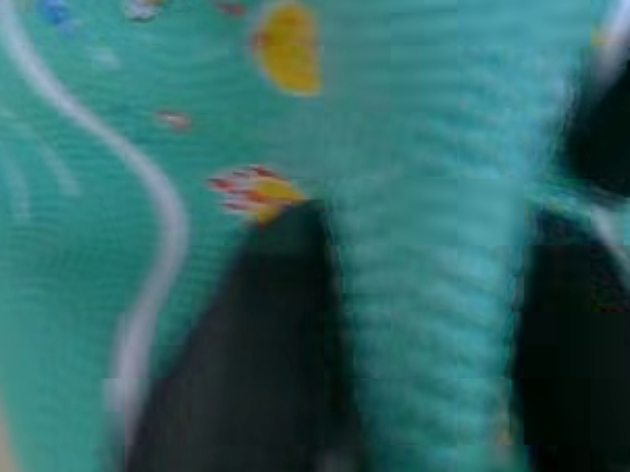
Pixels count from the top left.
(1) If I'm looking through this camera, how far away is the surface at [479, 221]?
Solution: The surface at [479, 221] has a depth from the camera of 6.7 centimeters.
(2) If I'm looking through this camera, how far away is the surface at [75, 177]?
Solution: The surface at [75, 177] has a depth from the camera of 13.8 centimeters.
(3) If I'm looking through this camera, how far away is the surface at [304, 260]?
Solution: The surface at [304, 260] has a depth from the camera of 7.3 centimeters.
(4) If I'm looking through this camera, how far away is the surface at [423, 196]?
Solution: The surface at [423, 196] has a depth from the camera of 6.7 centimeters.
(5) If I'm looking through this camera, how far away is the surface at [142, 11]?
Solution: The surface at [142, 11] has a depth from the camera of 12.1 centimeters.
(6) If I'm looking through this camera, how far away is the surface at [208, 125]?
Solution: The surface at [208, 125] has a depth from the camera of 12.2 centimeters.
